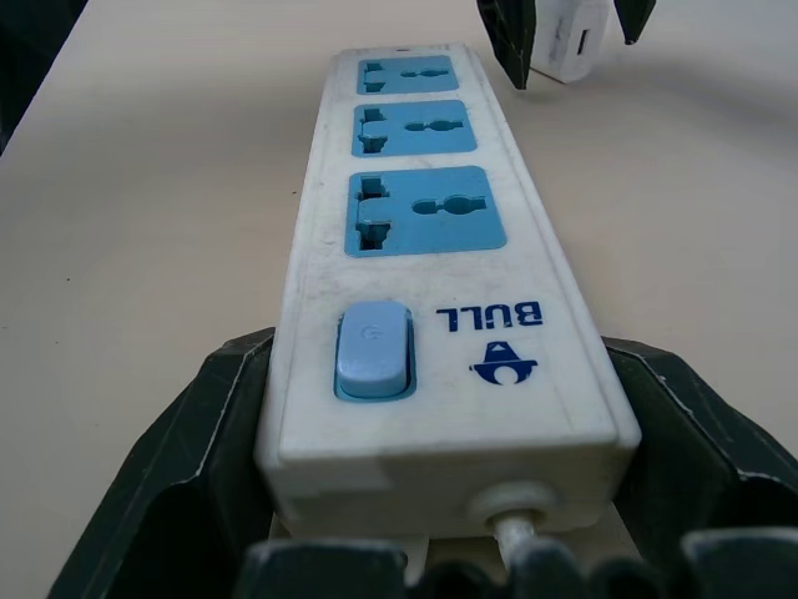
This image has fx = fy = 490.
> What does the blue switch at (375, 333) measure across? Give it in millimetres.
11 millimetres
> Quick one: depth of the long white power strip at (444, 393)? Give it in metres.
0.070 metres
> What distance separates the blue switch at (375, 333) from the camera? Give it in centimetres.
7.4 centimetres
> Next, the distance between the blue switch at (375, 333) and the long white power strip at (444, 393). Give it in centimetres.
1.3 centimetres
